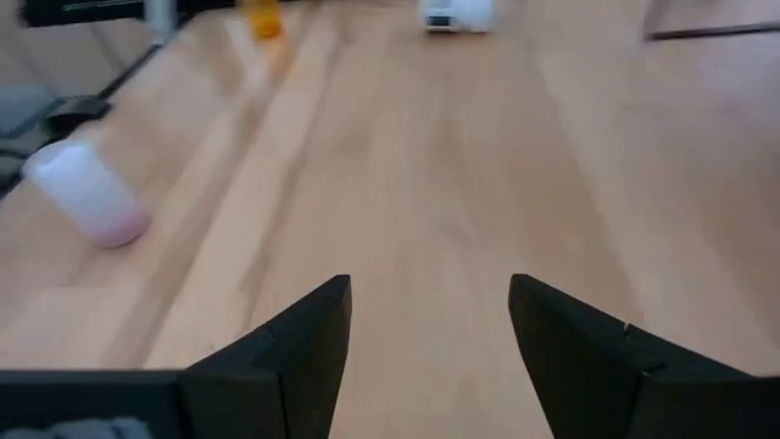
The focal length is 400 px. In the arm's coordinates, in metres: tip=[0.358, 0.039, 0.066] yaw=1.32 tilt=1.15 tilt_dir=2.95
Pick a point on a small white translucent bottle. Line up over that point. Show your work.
Small white translucent bottle: pixel (66, 170)
Where the gripper would land: (442, 399)
Gap right in the picture ~ -0.190 m
Gap up in the picture ~ 0.105 m
Picture right, in the arm's axes = (cos(yaw), sin(yaw)) = (cos(1.32), sin(1.32)) = (0.248, 0.969)
Picture up, in the arm's axes = (-sin(yaw), cos(yaw)) = (-0.969, 0.248)
Move = gap right * picture right + gap up * picture up = -0.190 * (0.248, 0.969) + 0.105 * (-0.969, 0.248) = (-0.149, -0.158) m
Target = tip + move = (0.358, 0.039) + (-0.149, -0.158) = (0.209, -0.119) m
Distance to move = sqrt((-0.149)**2 + (-0.158)**2) = 0.217 m
Already lined up (within 0.02 m)? 0.217 >= 0.02, so no
